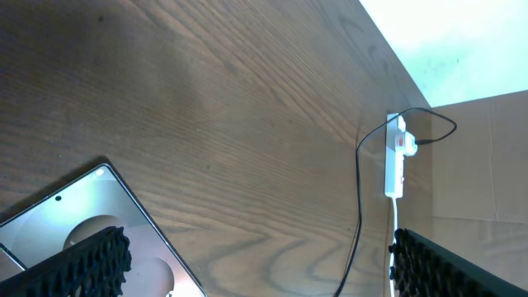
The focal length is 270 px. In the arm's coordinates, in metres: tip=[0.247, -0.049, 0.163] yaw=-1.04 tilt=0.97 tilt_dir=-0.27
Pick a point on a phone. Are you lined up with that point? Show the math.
Phone: at (74, 205)
Where the gripper would land, going straight down: (111, 214)
Error right in the image: about -0.025 m
Error up in the image: about 0.007 m
Image right, in the arm's axes = (cos(yaw), sin(yaw)) = (cos(-1.04), sin(-1.04)) = (0.506, -0.862)
Image up, in the arm's axes = (-sin(yaw), cos(yaw)) = (0.862, 0.506)
Move = error right * image right + error up * image up = -0.025 * (0.506, -0.862) + 0.007 * (0.862, 0.506) = (-0.007, 0.025) m
Goal = tip + move = (0.247, -0.049) + (-0.007, 0.025) = (0.240, -0.024) m
Distance to move = sqrt((-0.007)^2 + 0.025^2) = 0.026 m
Lined up (within 0.02 m)? 0.026 >= 0.02, so no
